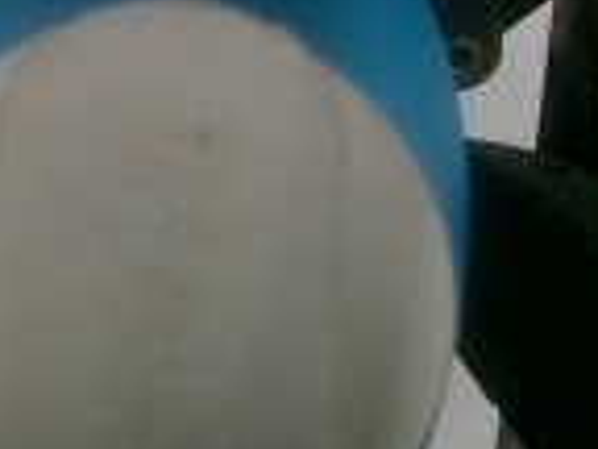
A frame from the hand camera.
distance camera pixel (575, 313)

8.8 centimeters

what is distance of pixel (521, 259) to the camera

9.6 centimeters

How far away does pixel (521, 39) sit from the point where this was shot?

35.2 centimeters

Report the depth value at pixel (587, 155).

50.8 centimeters

Tell me how far into the scene pixel (562, 2) sits, measured from the camera.

50.0 centimeters

Assess if pixel (554, 85) is at a larger distance from the camera than pixel (529, 101).

Yes

